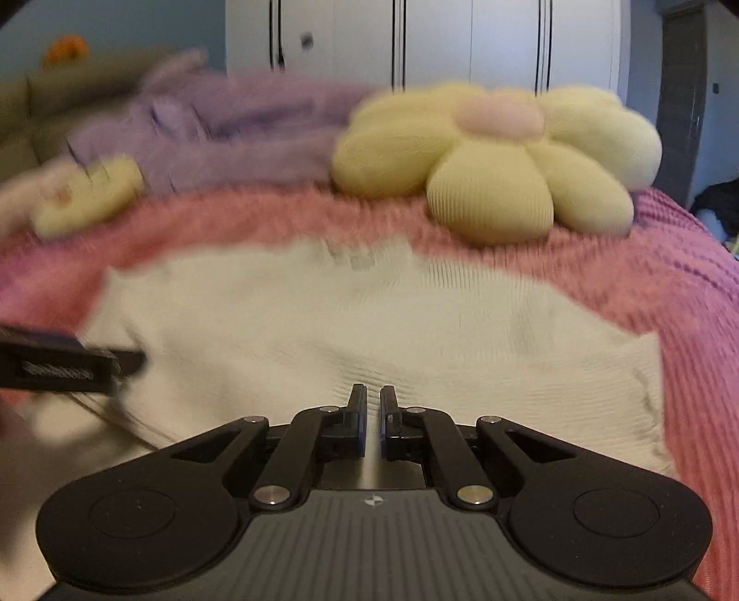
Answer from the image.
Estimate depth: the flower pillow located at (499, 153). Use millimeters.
390 millimeters.
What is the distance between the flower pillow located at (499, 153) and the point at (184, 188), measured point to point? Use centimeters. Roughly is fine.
53 centimeters.
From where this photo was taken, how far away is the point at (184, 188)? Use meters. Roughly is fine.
0.54 meters.
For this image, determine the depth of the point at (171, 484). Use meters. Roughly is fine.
0.05 meters.
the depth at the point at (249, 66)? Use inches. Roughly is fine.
68 inches.
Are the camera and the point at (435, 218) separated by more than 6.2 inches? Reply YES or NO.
YES.
